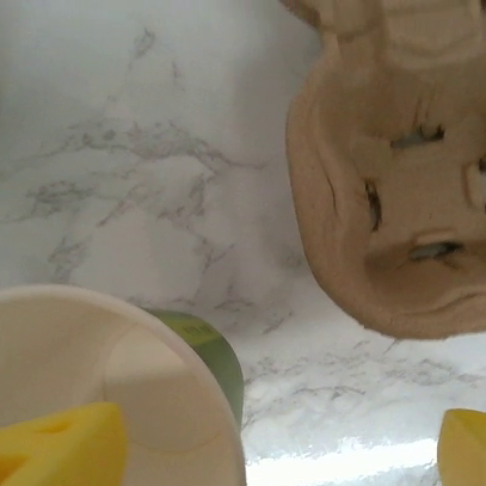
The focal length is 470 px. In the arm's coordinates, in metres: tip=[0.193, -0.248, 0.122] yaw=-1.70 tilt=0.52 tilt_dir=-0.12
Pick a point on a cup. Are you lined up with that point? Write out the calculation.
Cup: at (158, 367)
Where the gripper would land: (284, 351)
Offset right in the image ≈ -0.058 m
Offset up in the image ≈ -0.007 m
Image right, in the arm's axes = (cos(yaw), sin(yaw)) = (cos(-1.70), sin(-1.70)) = (-0.129, -0.992)
Image up, in the arm's axes = (-sin(yaw), cos(yaw)) = (0.992, -0.129)
Move = offset right · image right + offset up · image up = -0.058 · (-0.129, -0.992) + (-0.007) · (0.992, -0.129) = (0.001, 0.058) m
Goal = tip + move = (0.193, -0.248) + (0.001, 0.058) = (0.194, -0.190) m
Distance to move = √(0.001² + 0.058²) = 0.058 m
Lined up (within 0.02 m)? 0.058 ≥ 0.02, so no
